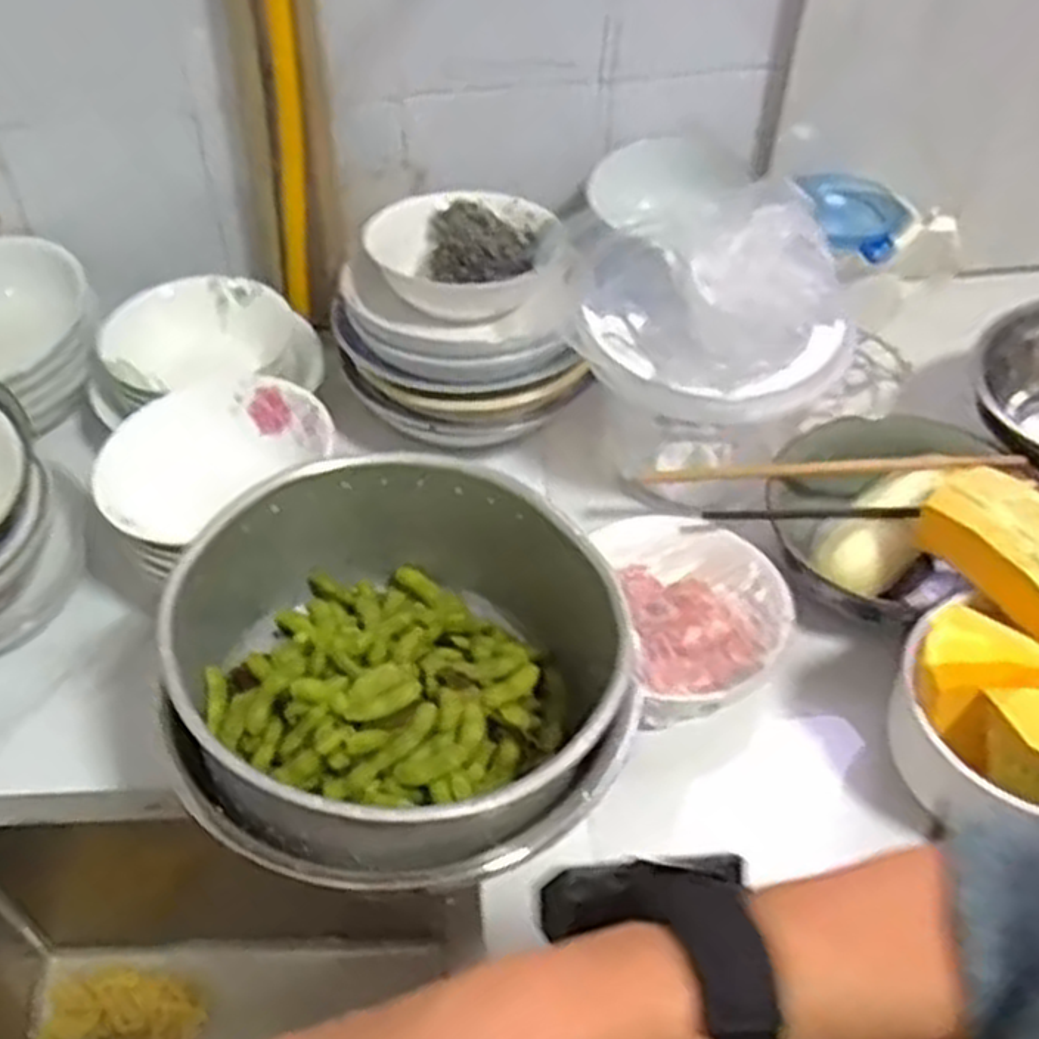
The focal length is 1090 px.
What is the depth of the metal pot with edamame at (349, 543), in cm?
57.7
